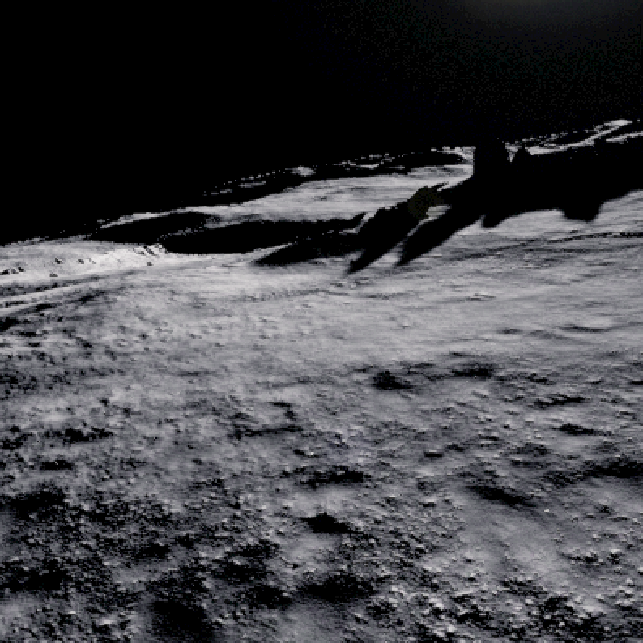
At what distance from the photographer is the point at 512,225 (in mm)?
28557

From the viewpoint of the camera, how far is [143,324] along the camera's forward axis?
1967cm

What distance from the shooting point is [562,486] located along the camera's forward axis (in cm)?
666

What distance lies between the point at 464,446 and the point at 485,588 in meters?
2.77

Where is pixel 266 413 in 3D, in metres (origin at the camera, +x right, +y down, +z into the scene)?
(-1.03, 1.85, 10.70)

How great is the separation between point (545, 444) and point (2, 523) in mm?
8482

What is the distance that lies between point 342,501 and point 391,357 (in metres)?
5.35

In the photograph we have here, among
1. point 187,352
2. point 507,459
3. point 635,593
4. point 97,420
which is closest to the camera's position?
point 635,593

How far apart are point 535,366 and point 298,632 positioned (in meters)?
6.96

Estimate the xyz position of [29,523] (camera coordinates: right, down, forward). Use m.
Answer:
(-4.37, 3.09, 8.71)

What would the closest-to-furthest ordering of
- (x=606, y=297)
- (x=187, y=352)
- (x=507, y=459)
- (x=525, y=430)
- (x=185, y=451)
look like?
(x=507, y=459), (x=525, y=430), (x=185, y=451), (x=606, y=297), (x=187, y=352)

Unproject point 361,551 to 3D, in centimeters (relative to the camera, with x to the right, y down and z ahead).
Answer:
(54, 286, 650)

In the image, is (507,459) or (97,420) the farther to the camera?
(97,420)

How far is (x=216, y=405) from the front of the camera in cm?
1161

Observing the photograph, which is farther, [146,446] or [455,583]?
[146,446]

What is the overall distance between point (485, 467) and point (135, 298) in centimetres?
1910

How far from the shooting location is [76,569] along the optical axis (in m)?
7.45

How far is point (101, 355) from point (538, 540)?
46.8 feet

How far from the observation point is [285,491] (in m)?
8.04

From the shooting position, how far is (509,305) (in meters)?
14.7

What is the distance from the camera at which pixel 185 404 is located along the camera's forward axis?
39.5 ft

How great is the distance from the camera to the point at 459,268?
2146cm
